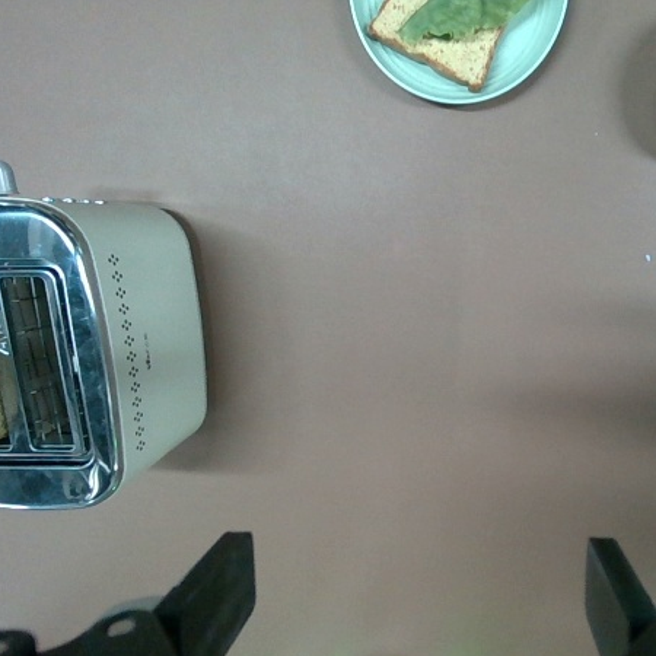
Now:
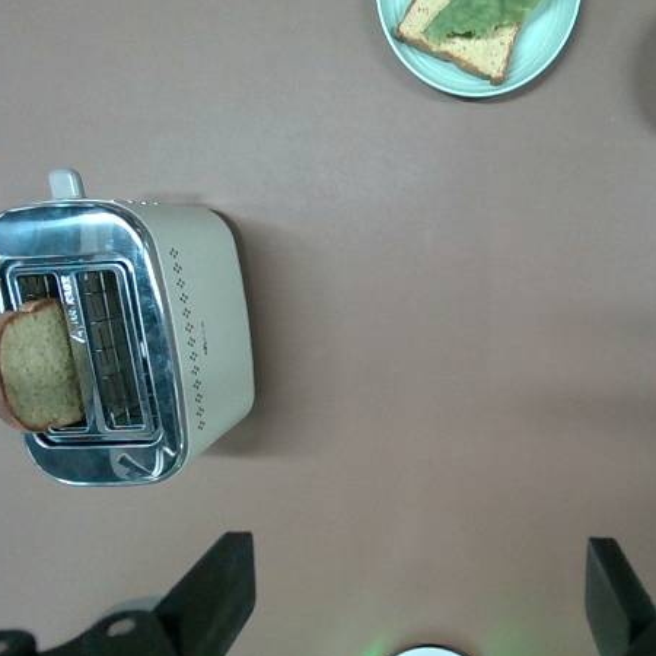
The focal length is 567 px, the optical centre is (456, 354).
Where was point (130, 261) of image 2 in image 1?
[61, 268]
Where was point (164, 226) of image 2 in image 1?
[102, 230]
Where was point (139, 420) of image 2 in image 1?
[70, 439]
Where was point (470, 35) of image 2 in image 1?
[447, 38]
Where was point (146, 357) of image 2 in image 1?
[77, 373]
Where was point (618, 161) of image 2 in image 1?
[600, 179]
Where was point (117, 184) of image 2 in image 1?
[61, 177]
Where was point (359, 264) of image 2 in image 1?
[322, 275]
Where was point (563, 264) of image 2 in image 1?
[538, 284]
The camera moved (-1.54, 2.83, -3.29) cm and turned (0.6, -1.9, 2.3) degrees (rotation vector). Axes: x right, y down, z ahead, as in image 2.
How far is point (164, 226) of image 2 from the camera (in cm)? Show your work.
Match in image 1: (102, 230)
Lens distortion: small
With the camera's turn undone = (102, 230) rotated by (-0.6, 1.9, -2.3) degrees = (124, 252)
Parallax in x = 124 − 164 = -40 px
Pixels from centre = 124 − 456 = -332 px
Depth = (focal length × move right − pixels from centre × move ahead) ÷ parallax = (567 × (-1.54) − (-332) × (-3.29)) ÷ (-40) = (-873.18 − 1092.28) ÷ (-40) = -1965.46 ÷ (-40) = 49.1 cm
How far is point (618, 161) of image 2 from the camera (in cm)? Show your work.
Match in image 1: (600, 179)
Lens distortion: small
With the camera's turn undone = (600, 179) rotated by (-0.6, 1.9, -2.3) degrees = (613, 178)
Parallax in y = 178 − 161 = 17 px
Pixels from centre = 178 − 354 = -176 px
Depth = (focal length × move down − pixels from centre × move ahead) ÷ parallax = (567 × 2.83 − (-176) × (-3.29)) ÷ 17 = (1604.61 − 579.04) ÷ 17 = 1025.57 ÷ 17 = 60.3 cm
